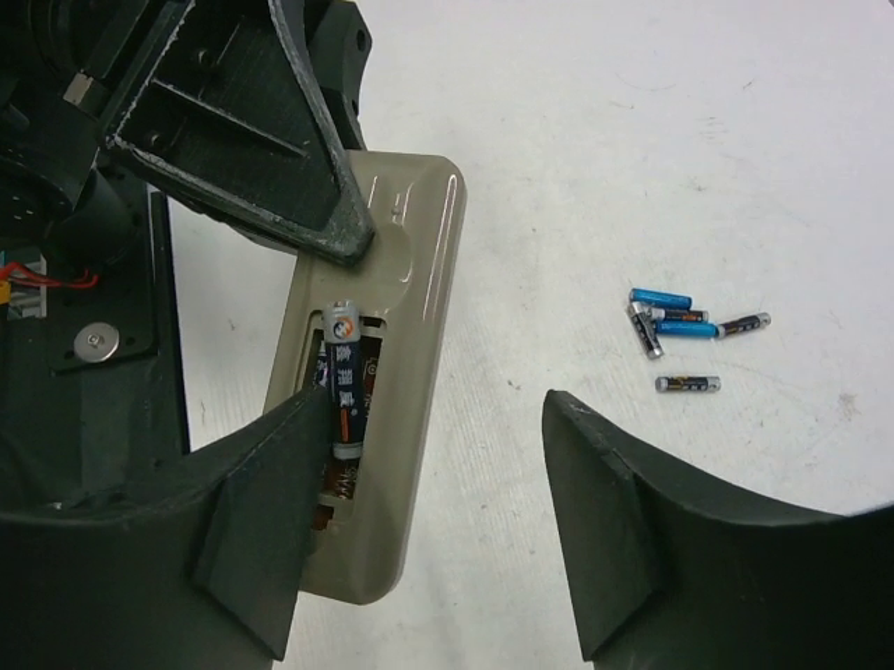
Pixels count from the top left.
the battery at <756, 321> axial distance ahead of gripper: 7.0 inches
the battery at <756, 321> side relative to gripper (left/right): Right
